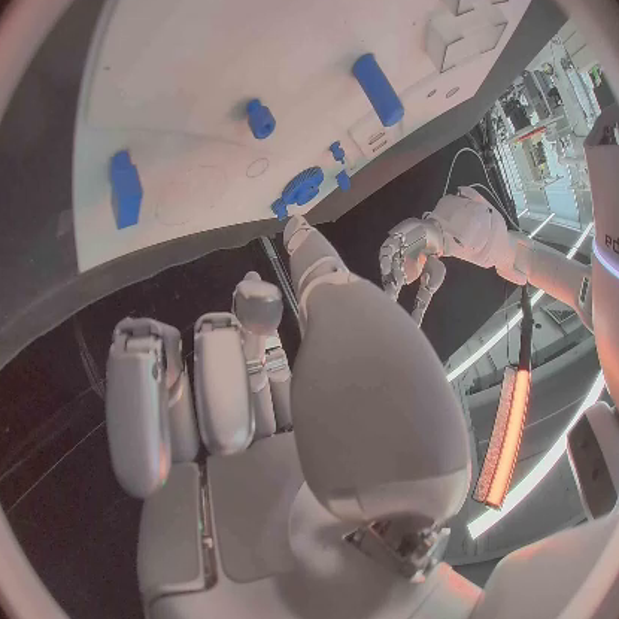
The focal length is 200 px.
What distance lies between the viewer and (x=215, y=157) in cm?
12.1

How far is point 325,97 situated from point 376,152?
23.6cm

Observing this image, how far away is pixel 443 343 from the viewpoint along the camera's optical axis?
4.252ft

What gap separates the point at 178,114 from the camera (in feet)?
0.226

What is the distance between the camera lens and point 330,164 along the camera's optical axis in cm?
27.0

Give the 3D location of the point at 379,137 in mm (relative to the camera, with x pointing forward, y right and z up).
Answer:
(241, 101, 198)

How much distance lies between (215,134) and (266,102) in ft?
0.115

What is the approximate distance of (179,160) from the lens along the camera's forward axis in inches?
3.88

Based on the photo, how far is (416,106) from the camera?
187 millimetres

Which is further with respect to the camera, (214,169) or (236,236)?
(236,236)

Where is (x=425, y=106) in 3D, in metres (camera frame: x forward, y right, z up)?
(0.193, 0.157, 0.220)

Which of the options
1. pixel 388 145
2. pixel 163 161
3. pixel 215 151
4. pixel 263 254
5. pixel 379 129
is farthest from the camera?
pixel 263 254

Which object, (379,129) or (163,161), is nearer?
(163,161)

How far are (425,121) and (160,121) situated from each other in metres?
0.376

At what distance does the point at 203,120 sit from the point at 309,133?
11.2 cm

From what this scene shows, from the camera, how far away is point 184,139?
0.086 metres

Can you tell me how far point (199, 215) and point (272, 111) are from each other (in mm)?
116

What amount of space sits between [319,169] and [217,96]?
0.659ft

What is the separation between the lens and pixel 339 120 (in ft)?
0.542

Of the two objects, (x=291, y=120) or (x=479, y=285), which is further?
(x=479, y=285)

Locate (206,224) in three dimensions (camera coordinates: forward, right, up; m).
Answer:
(0.206, -0.118, 0.078)

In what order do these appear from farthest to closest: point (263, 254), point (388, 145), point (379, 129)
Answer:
point (263, 254) → point (388, 145) → point (379, 129)

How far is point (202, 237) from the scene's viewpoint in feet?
0.753
